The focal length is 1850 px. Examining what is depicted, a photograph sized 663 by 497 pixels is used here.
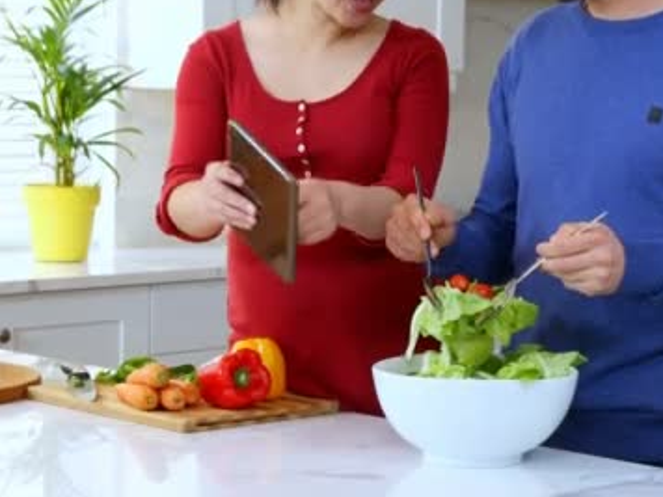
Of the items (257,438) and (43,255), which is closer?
(257,438)

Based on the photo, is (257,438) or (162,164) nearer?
(257,438)

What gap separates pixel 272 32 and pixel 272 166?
0.57 metres

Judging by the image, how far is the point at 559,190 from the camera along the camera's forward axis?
2.48 metres

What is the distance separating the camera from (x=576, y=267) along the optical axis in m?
2.17

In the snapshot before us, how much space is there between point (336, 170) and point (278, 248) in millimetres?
413

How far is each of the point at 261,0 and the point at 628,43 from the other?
0.67m

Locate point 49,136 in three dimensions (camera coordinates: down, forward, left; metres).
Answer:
(-0.26, 4.37, 0.67)

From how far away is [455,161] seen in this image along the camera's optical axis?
565 cm

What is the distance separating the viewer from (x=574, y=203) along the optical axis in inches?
96.7

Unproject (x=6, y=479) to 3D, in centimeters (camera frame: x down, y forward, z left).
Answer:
(26, 208, 36)

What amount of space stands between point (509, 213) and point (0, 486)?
93 centimetres

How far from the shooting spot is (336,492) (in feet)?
6.61

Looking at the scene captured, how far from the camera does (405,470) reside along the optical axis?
2134mm

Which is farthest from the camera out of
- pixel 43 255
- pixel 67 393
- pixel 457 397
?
pixel 43 255

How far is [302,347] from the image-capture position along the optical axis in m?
2.74

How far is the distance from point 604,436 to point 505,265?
341 mm

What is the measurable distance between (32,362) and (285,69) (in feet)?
1.95

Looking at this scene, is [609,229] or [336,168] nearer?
[609,229]

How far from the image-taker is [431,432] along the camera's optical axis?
213 cm

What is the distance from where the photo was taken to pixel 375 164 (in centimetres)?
273

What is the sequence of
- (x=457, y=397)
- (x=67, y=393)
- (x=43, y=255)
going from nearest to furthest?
(x=457, y=397) < (x=67, y=393) < (x=43, y=255)

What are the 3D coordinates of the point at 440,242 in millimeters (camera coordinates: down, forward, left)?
(-8, 2508, -148)
